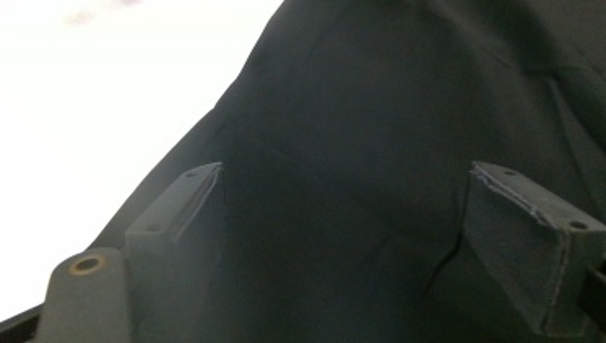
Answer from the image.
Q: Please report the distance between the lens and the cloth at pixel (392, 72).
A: 18.6 centimeters
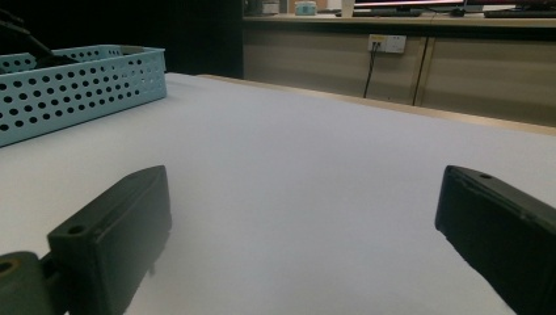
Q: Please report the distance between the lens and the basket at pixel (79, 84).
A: 39.9 centimeters
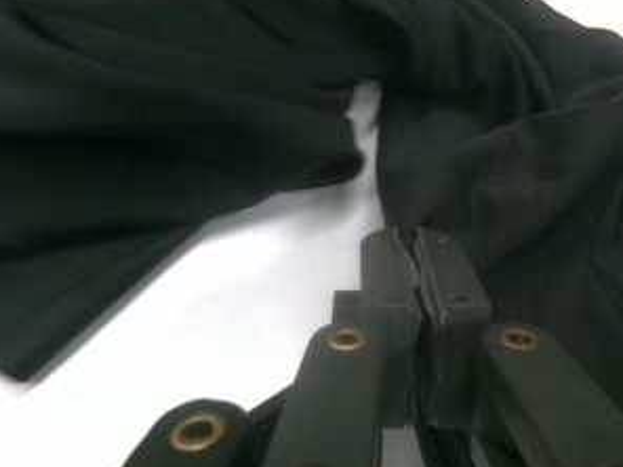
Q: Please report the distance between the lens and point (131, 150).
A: 12.8 centimeters
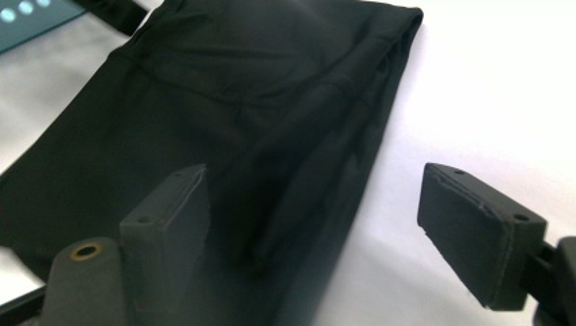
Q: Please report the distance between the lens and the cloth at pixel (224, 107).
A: 18.6 centimeters
